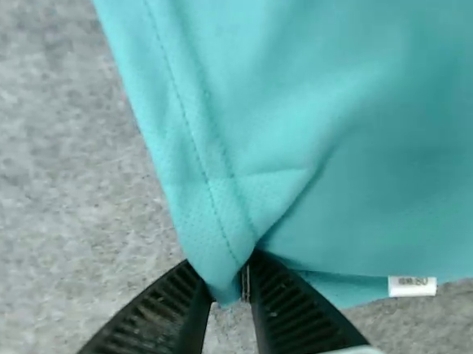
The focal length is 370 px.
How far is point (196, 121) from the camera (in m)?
0.096
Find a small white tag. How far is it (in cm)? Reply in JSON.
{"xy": [410, 285], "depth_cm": 11.4}
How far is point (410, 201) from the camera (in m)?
0.106
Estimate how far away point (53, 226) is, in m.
0.115
